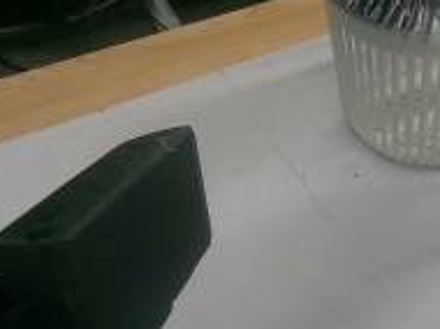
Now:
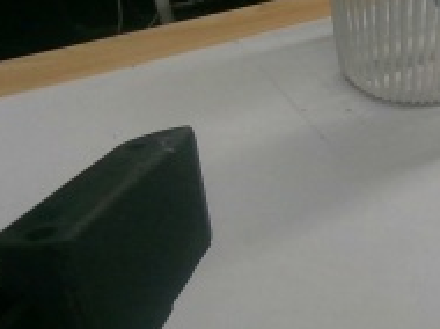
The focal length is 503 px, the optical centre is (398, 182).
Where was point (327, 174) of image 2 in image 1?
[334, 274]
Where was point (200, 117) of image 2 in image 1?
hidden
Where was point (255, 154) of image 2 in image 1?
[249, 242]
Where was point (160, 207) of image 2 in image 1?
on the gripper
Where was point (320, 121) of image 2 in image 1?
[324, 192]
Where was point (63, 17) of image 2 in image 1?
out of view
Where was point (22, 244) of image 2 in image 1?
on the gripper
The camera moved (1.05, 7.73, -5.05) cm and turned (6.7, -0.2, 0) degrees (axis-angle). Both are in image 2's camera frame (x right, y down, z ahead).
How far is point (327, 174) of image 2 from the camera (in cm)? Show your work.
Match in image 1: (334, 274)
Lens distortion: small
With the camera's turn undone = (334, 274) rotated by (-6.7, 0.2, 0) degrees = (334, 336)
Disparity in y = 336 - 174 = 162 px
Pixels from centre = 336 - 182 = 154 px
Depth = (focal length * move down - pixels from centre * move ahead) / disparity = (503 * 7.73 - 154 * (-5.05)) / 162 = (3888.19 - (-777.7)) / 162 = 4665.89 / 162 = 28.8 cm
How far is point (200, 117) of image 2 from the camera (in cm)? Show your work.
Match in image 1: hidden, so can't triangulate
Depth ≈ 32.7 cm
